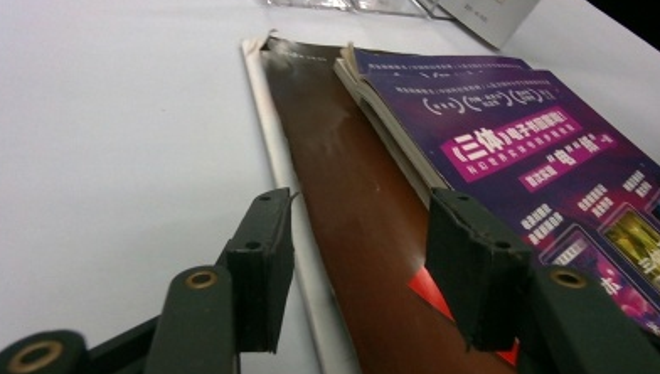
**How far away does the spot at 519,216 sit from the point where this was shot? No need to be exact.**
About 17 cm

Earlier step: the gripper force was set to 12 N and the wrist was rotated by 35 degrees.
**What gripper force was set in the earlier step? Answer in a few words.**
12 N

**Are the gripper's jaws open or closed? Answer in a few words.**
They are open

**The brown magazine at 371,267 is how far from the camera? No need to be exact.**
About 15 cm

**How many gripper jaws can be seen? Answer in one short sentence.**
There are two gripper jaws in view.

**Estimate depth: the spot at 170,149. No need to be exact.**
About 17 cm

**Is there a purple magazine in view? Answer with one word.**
Yes

